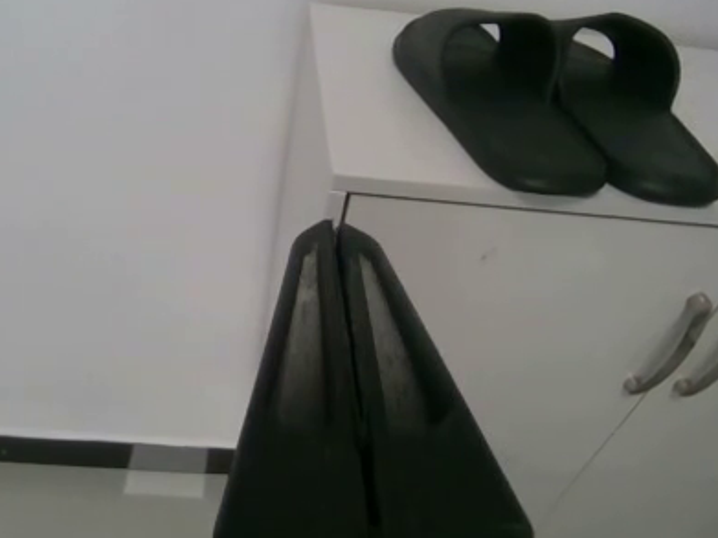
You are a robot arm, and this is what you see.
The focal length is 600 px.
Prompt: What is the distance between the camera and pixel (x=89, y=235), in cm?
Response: 52.8 cm from the camera.

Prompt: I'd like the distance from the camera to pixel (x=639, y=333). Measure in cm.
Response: Its depth is about 33.8 cm.

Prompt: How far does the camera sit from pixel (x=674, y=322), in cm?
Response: I'd say 33.6 cm.

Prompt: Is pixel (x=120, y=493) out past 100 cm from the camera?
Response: No

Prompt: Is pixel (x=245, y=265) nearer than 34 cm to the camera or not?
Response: No

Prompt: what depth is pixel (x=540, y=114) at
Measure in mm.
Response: About 301 mm from the camera.

